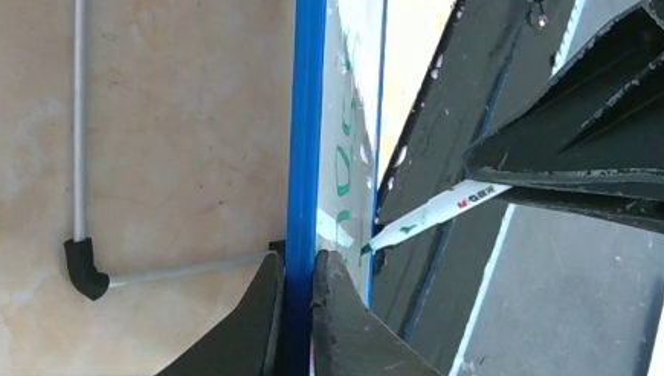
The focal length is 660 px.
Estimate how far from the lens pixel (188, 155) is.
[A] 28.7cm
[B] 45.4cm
[A] 28.7cm
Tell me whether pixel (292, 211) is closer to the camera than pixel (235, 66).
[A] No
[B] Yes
[B] Yes
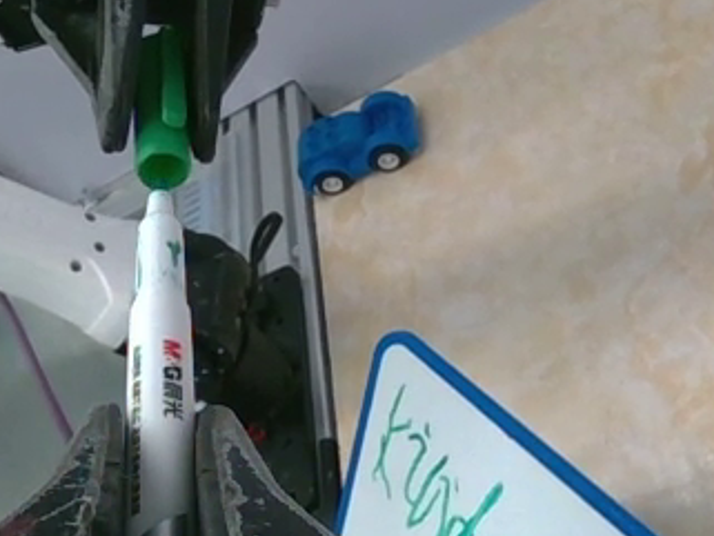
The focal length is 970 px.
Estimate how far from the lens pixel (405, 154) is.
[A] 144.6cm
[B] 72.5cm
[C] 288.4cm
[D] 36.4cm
[B] 72.5cm
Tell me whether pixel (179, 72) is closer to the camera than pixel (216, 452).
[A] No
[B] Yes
[A] No
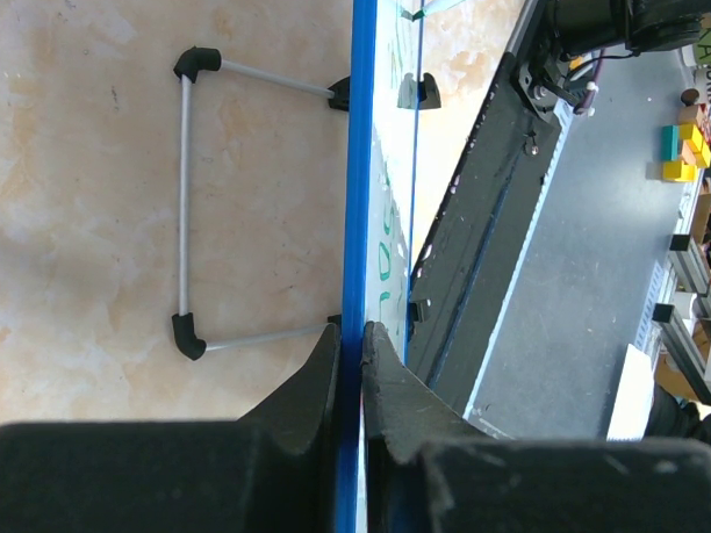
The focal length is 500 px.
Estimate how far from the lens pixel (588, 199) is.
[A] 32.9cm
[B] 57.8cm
[B] 57.8cm
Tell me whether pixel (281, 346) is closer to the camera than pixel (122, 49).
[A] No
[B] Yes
[A] No
